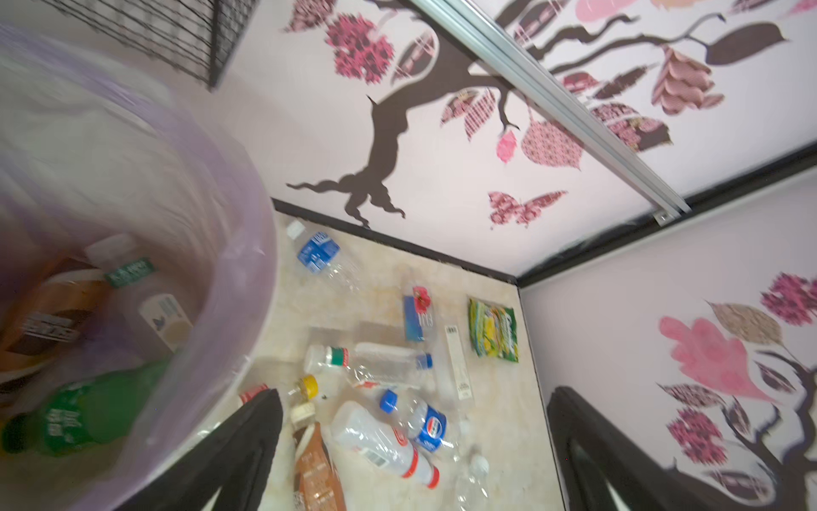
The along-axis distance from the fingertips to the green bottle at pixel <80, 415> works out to 4.2 in.
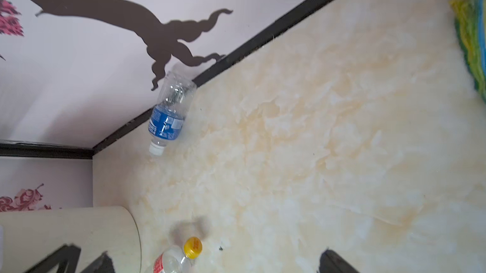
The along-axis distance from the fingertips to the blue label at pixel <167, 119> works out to 12.6 in.
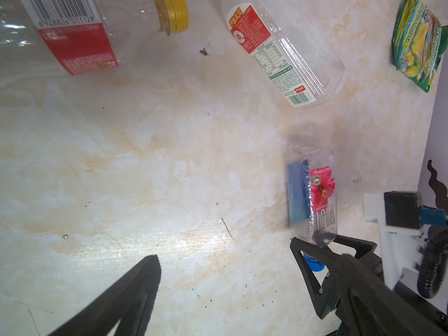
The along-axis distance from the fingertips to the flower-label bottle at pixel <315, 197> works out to 5.0 in.
